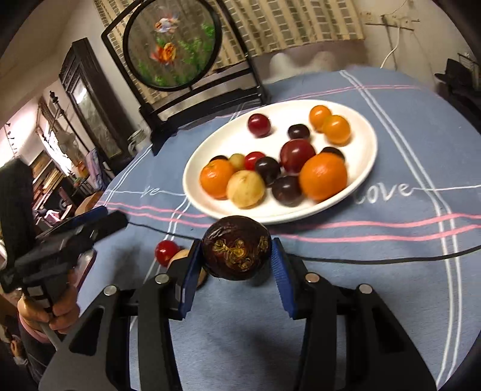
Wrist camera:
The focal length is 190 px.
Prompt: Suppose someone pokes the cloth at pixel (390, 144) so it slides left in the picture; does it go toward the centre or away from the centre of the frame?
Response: toward the centre

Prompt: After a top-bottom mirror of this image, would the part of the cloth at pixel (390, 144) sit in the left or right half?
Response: right

